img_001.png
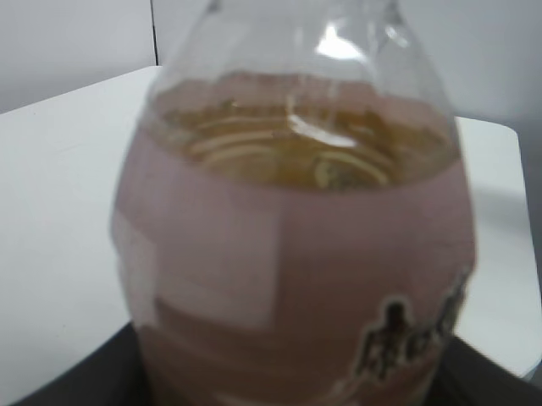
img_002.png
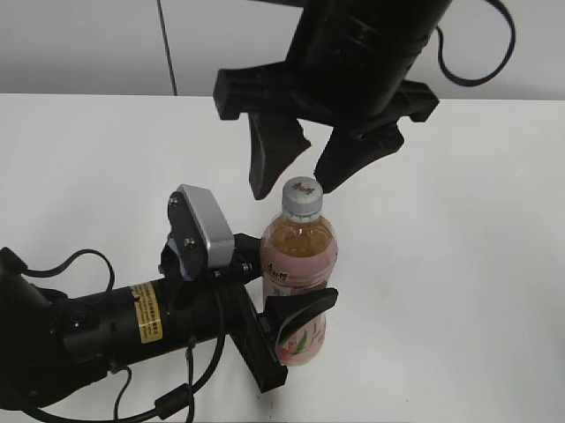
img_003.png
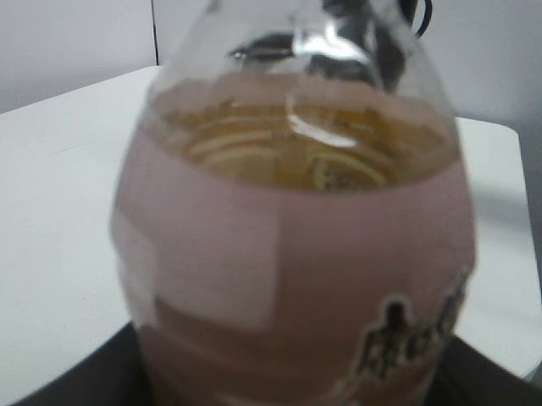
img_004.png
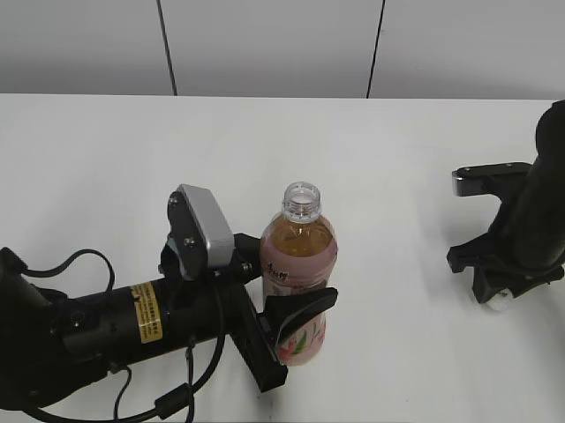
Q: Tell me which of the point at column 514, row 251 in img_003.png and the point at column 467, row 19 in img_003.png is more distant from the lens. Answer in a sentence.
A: That's the point at column 467, row 19 in img_003.png.
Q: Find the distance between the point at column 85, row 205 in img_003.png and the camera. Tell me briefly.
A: About 28.9 centimeters.
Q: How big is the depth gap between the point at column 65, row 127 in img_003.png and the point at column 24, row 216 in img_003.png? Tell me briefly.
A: Around 10.9 centimeters, I think.
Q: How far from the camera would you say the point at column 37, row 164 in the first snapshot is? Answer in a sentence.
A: The point at column 37, row 164 in the first snapshot sits about 32.3 centimeters away.
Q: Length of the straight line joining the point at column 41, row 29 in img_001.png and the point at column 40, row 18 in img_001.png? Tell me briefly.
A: About 1.1 centimeters.
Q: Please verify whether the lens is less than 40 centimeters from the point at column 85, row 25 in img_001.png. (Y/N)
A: N
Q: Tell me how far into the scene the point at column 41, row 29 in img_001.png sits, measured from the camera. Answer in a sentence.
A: The point at column 41, row 29 in img_001.png sits about 46.8 centimeters away.
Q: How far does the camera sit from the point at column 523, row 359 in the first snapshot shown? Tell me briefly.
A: 18.9 centimeters from the camera.
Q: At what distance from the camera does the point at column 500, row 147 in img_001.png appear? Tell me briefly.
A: Looks like 39.8 centimeters.
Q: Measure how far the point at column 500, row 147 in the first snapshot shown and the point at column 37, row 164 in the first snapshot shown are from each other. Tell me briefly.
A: Estimated: 40.4 centimeters.
